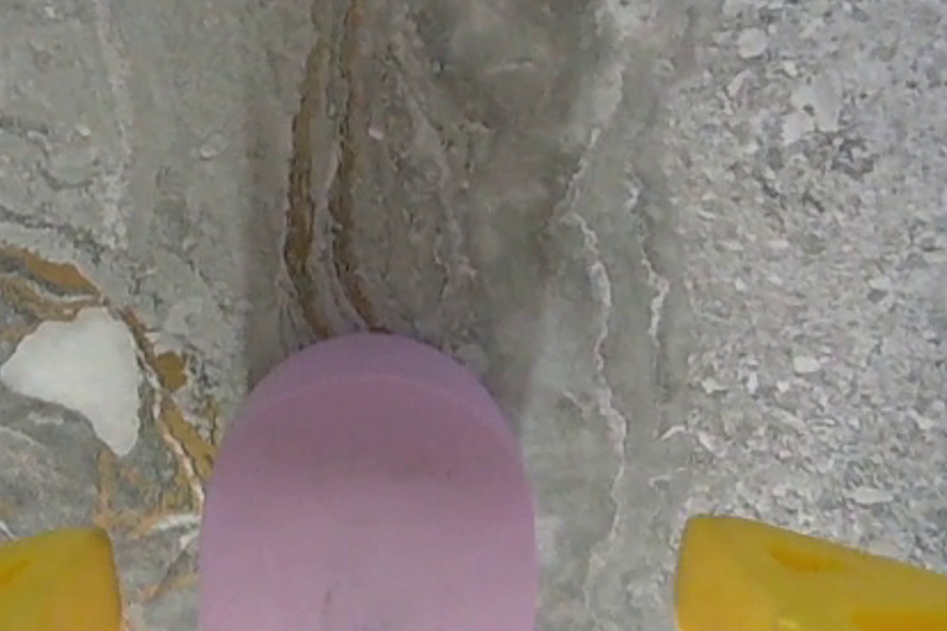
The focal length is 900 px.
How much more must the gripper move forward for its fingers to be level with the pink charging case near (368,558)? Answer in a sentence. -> Looking down the gripper's axis, the fingertips are behind the pink charging case near (368,558) by 0.7 cm.
